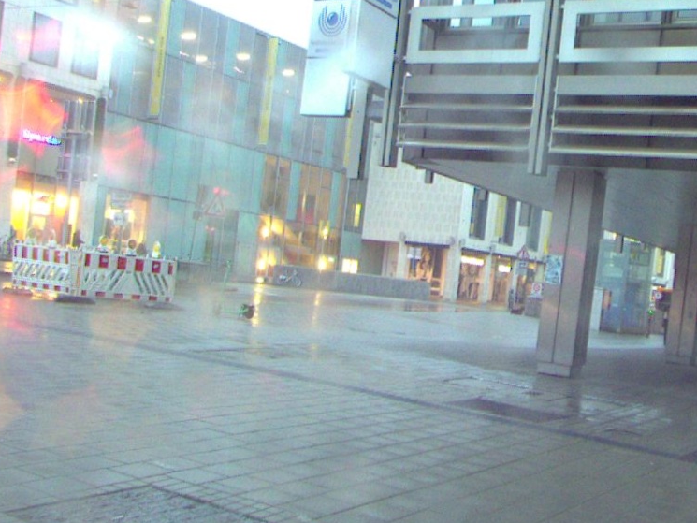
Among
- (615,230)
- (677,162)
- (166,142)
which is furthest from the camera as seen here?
(166,142)

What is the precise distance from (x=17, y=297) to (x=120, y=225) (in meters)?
2.97

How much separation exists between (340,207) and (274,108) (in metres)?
10.5

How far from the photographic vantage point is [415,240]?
77.2 meters

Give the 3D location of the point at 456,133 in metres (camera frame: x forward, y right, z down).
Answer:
(14.66, 1.75, -1.96)

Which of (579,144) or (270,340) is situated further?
(270,340)

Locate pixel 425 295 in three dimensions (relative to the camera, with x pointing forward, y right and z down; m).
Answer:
(67.82, 5.80, 2.40)

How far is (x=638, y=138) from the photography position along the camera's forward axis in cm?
1295

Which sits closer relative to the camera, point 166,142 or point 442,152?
point 442,152

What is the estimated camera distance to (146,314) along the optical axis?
2084cm

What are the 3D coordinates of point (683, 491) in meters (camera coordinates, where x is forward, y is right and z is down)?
(6.81, 2.58, 1.70)

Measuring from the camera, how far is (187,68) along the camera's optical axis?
64.6 metres

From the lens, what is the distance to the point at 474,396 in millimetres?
11189

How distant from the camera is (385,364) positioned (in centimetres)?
1352

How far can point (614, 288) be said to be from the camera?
42.0 metres

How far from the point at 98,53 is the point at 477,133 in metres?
45.0

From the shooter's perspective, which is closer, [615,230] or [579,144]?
[579,144]

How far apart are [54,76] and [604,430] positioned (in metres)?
48.8

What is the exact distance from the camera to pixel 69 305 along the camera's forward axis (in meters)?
19.9

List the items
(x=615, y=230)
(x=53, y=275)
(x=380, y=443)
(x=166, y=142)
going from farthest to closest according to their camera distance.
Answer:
(x=166, y=142), (x=615, y=230), (x=53, y=275), (x=380, y=443)

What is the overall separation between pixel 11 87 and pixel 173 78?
1399 cm

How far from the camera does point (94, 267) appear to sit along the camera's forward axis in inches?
789

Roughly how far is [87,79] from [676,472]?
51678mm
